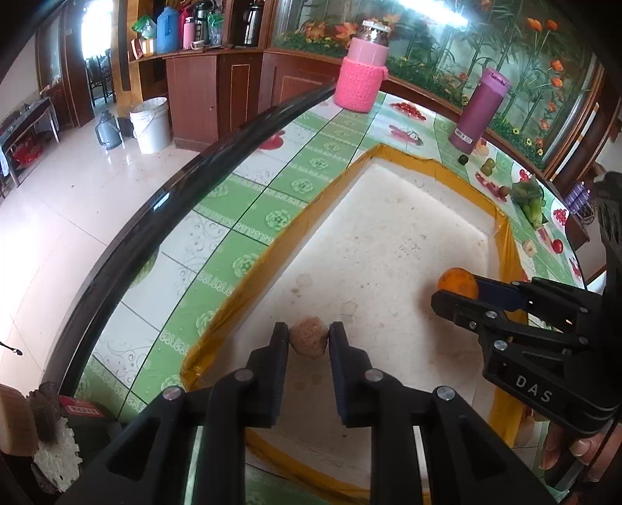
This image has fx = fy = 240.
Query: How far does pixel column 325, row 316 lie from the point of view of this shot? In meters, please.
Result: about 0.154 m
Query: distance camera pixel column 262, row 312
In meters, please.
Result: about 0.147 m
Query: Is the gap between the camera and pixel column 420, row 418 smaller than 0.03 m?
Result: no
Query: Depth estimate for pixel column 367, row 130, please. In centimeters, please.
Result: about 32.8 cm
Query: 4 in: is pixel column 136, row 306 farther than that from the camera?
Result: yes
